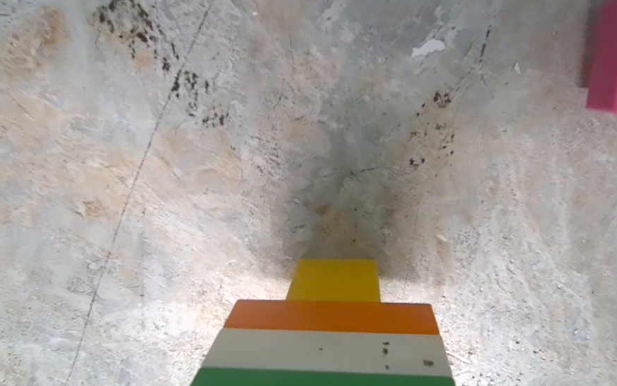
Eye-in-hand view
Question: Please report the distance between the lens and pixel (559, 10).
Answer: about 0.167 m

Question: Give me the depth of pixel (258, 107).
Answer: about 0.181 m

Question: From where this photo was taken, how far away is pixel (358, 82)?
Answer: about 0.176 m

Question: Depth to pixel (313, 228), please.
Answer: about 0.188 m

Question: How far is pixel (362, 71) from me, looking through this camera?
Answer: about 0.175 m

